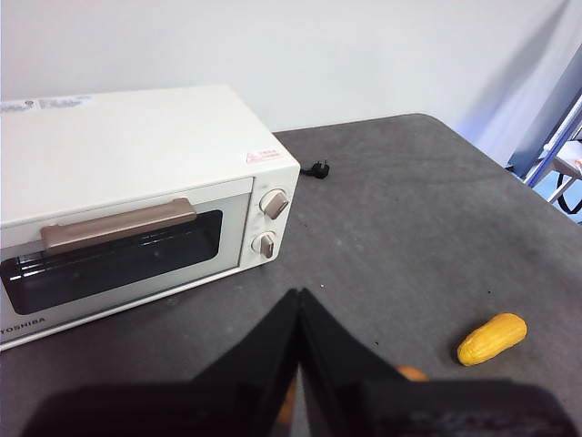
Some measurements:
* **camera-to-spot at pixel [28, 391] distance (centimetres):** 43.9
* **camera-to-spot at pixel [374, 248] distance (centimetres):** 71.5
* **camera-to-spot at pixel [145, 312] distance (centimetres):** 53.7
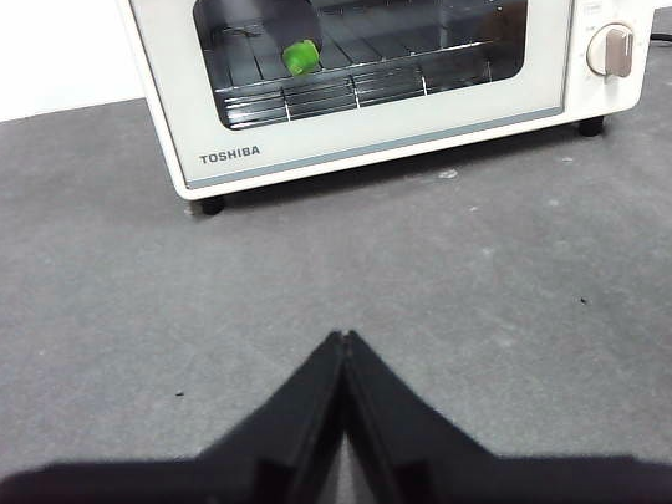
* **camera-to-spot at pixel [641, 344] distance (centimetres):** 27.9
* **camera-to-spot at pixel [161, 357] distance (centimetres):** 31.4
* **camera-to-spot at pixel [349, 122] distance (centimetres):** 40.3
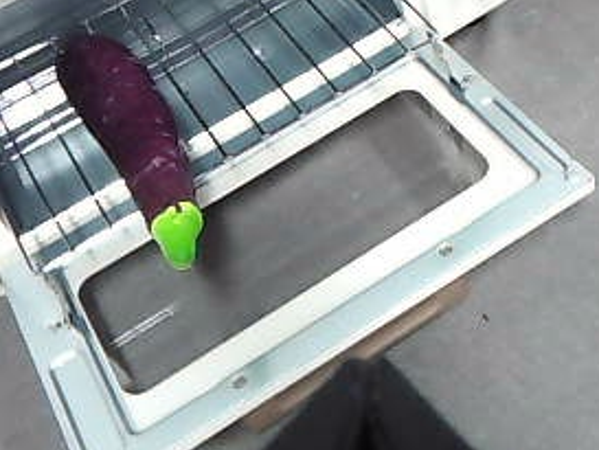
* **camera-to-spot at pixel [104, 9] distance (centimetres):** 66.7
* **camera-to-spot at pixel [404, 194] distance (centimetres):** 58.2
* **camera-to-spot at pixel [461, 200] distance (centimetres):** 51.8
